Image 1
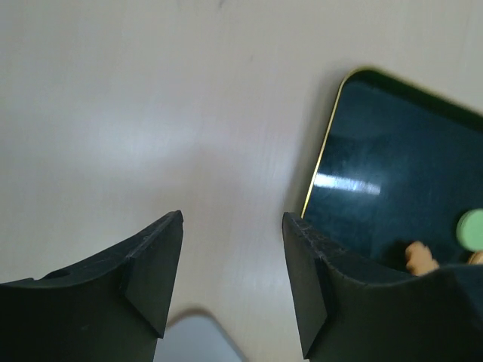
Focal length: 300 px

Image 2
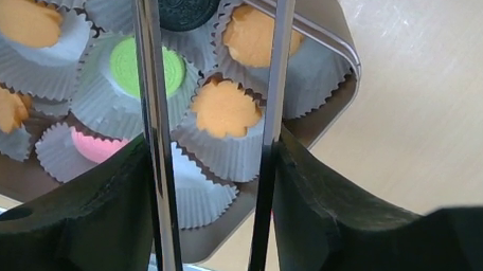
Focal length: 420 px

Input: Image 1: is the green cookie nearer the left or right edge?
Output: right
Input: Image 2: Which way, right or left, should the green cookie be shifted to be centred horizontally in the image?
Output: right
